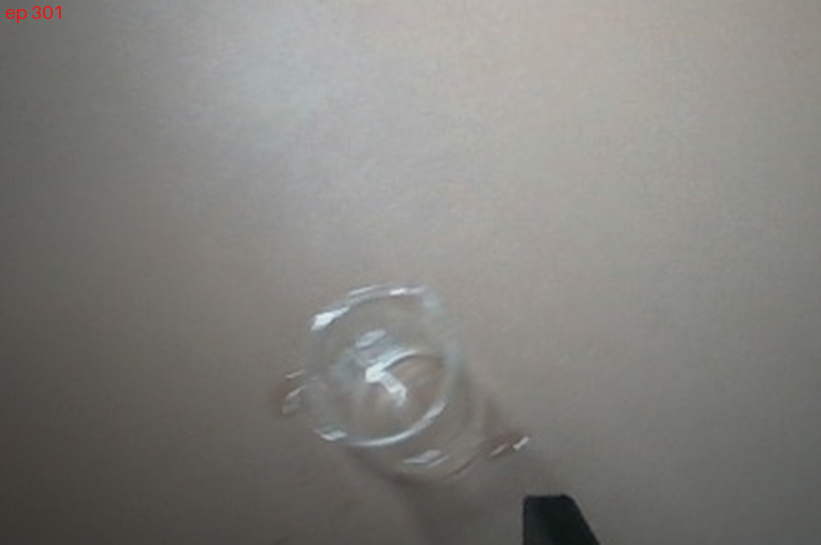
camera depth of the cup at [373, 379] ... 0.35m.
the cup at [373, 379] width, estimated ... 0.08m.
